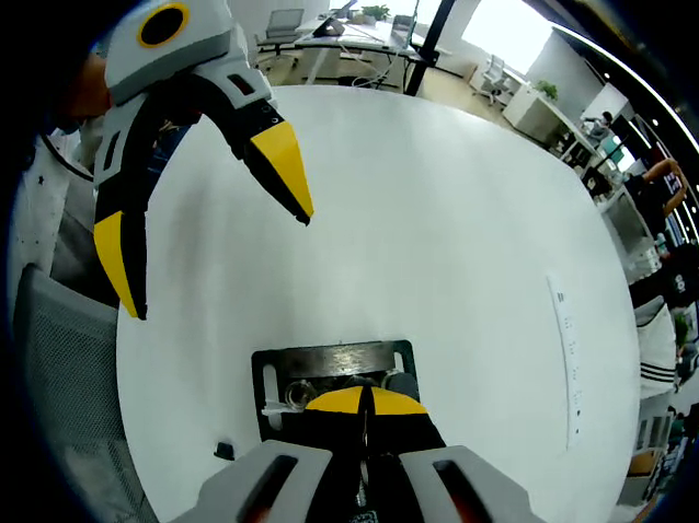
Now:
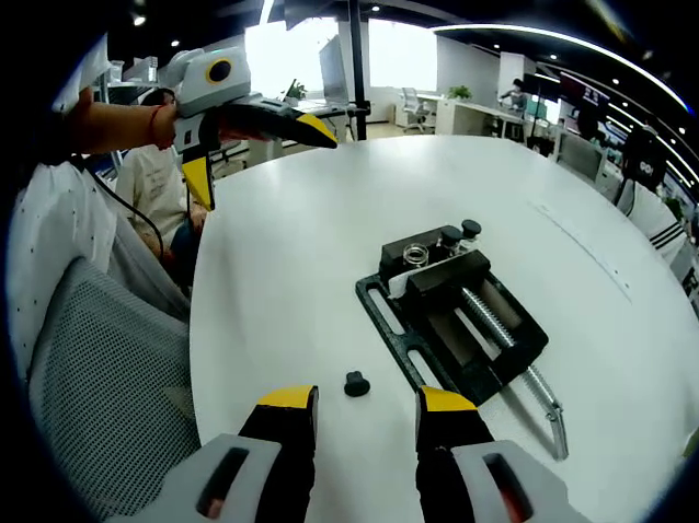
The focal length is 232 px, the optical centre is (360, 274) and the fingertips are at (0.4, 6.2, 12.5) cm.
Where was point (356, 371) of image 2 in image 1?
[228, 444]
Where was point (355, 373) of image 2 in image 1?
[226, 446]
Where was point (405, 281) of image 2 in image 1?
[280, 416]
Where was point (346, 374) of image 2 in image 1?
[219, 442]
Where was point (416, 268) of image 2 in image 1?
[291, 409]
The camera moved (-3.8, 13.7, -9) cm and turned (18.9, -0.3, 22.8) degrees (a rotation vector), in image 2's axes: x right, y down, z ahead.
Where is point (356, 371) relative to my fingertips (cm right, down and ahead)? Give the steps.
Same point in image 1: (228, 444)
Lens distortion: too large to triangulate
Depth ≈ 16.4 cm
Right of the camera ≈ -0.3 cm
Down from the camera ≈ 7.3 cm
From the fingertips = (right, down, depth) - fingertips = (-0.3, 7.3, 16.4) - (0.4, 6.2, 12.5) = (-0.7, 1.1, 3.9) cm
Is that point where the fingertips would close? no
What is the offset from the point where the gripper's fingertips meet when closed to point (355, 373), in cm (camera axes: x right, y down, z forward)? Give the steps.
Same point in image 1: (226, 446)
Lens distortion: too large to triangulate
Depth ≈ 16.2 cm
Right of the camera ≈ -0.4 cm
Down from the camera ≈ 7.4 cm
From the fingertips = (right, down, depth) - fingertips = (-0.4, 7.4, 16.2) - (0.4, 6.2, 12.5) = (-0.8, 1.2, 3.7) cm
Is that point where the fingertips would close? no
